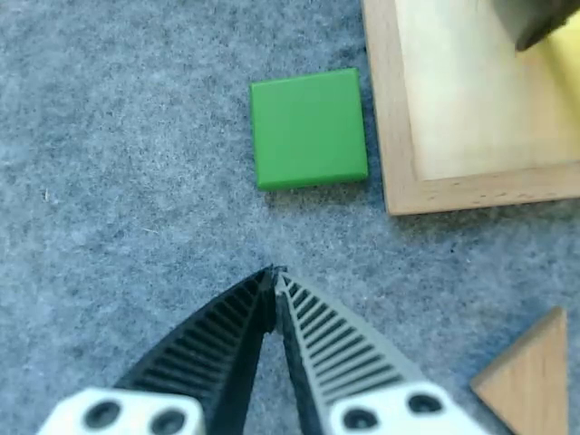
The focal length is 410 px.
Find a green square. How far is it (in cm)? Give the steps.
Location: (306, 117)
Edges: (254, 135), (363, 123)
Size in pixels = √((363 − 254)² + (135 − 123)²) = 110 px
Actual size ≈ 3.3 cm
Distance = focal length × actual size / size in pixels = 410 × 3.3 / 110 = 12.3 cm
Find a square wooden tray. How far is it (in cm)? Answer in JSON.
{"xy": [478, 120], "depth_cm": 12.5}
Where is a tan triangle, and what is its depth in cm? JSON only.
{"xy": [522, 385], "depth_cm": 11.3}
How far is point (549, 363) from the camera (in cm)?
11.3
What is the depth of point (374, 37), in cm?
12.4
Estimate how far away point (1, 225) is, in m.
0.144
